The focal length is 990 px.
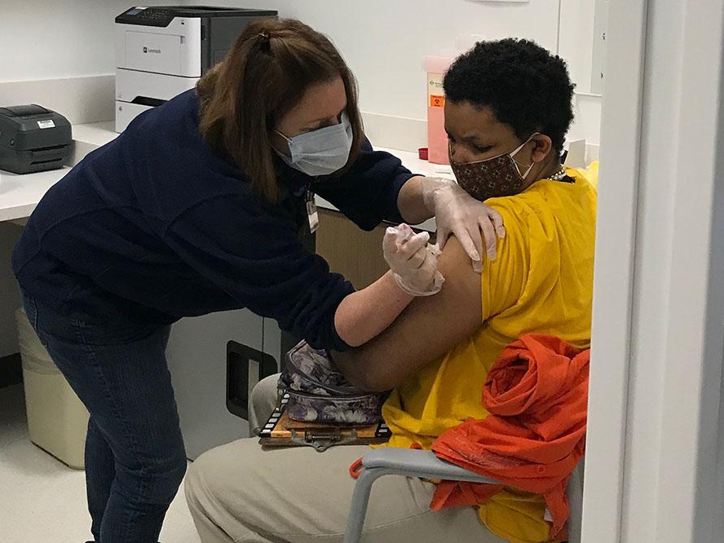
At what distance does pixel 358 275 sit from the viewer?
2.43 m

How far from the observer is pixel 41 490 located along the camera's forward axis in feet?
9.15

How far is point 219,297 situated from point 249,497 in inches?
14.2

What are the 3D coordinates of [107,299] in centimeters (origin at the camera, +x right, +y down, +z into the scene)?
(-45, 5, 172)

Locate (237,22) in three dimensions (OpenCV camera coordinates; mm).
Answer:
(-385, -771, 3046)

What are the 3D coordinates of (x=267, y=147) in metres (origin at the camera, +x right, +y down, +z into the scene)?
(-0.14, -0.19, 1.50)

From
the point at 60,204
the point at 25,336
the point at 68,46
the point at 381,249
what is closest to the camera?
the point at 60,204

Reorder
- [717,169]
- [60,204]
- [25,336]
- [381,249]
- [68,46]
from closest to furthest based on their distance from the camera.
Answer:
[717,169] → [60,204] → [381,249] → [25,336] → [68,46]

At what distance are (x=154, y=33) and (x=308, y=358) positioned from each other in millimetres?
1718

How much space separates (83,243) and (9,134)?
1462 millimetres

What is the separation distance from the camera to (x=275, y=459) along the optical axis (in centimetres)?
160

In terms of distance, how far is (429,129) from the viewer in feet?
9.00

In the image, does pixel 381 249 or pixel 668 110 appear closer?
pixel 668 110

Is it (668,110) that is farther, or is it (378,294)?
(378,294)

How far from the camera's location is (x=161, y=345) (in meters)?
1.87

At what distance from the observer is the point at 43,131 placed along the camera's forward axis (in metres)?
2.94

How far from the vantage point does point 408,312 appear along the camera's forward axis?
1.48 metres

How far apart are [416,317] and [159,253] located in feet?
1.47

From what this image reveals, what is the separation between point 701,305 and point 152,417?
4.98 feet

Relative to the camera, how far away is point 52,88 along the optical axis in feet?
10.8

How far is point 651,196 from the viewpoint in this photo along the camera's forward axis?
1.39 ft

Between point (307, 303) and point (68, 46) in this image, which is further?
point (68, 46)

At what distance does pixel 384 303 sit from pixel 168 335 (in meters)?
0.64
